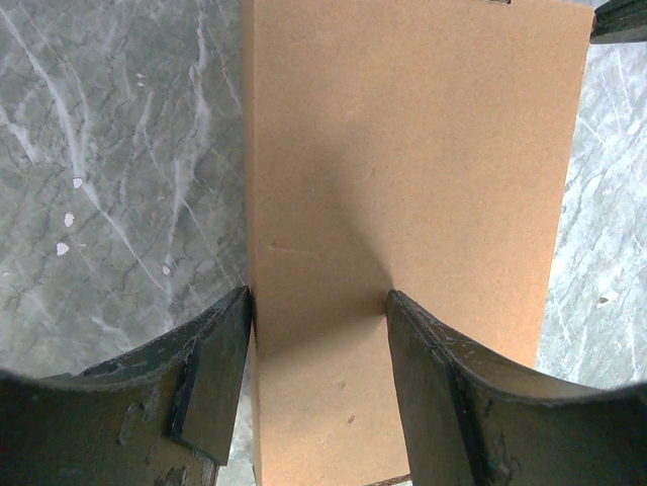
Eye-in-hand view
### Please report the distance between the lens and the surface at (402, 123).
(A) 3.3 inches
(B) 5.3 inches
B

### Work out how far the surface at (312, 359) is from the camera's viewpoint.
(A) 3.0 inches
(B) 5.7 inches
B

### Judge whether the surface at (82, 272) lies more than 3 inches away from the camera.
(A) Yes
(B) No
A

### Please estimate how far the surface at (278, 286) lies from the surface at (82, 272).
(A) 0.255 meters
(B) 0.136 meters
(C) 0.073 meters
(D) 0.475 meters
C

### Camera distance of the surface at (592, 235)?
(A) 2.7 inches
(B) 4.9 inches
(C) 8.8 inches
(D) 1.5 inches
C

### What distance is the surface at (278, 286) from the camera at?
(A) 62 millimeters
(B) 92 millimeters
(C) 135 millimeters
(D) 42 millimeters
C

